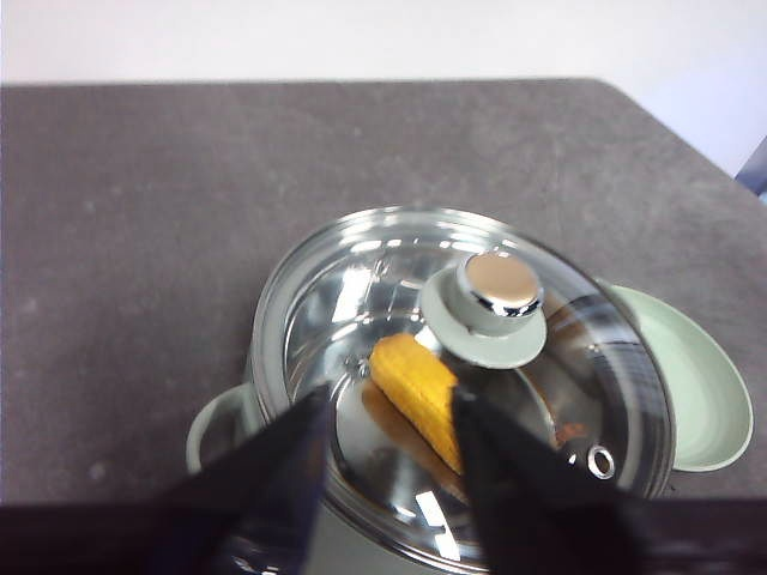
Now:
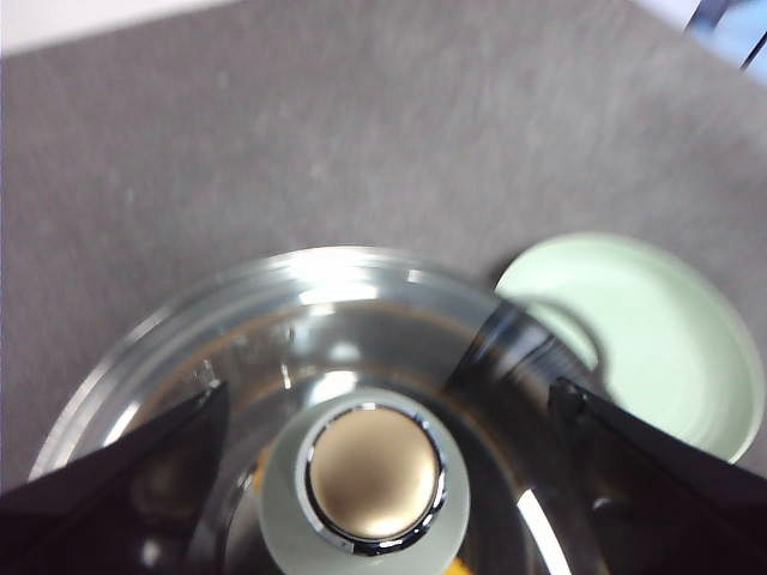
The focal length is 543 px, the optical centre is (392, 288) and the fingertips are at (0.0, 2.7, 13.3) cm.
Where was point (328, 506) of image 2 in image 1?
[478, 287]
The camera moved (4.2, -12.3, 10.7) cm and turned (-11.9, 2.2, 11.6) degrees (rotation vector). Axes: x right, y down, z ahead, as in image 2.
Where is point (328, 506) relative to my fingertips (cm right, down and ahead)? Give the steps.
Match in image 1: (478, 287)
Lens distortion: small
Corrected for the turn = (478, 287) rotated by (11.9, -2.2, -11.6) degrees = (445, 158)
Disparity in y = 158 - 506 = -348 px
Pixels from centre = 158 - 288 = -130 px
Depth = (focal length · move down - pixels from centre · move ahead) / disparity = (543 · (-12.3) - (-130) · 10.7) / (-348) = (-6678.9 - (-1391)) / (-348) = -5287.9 / (-348) = 15.2 cm
Right of the camera = (x - centre x) · depth / focal length = (328 - 392) · 15.2 / 543 = -1.8 cm
Down from the camera = (y - centre y) · depth / focal length = (506 - 288) · 15.2 / 543 = 6.1 cm
From the fingertips = (right, down, depth) - fingertips = (-1.8, 6.1, 15.2) - (0.0, 2.7, 13.3) = (-1.8, 3.4, 1.9) cm
Between the fingers? no
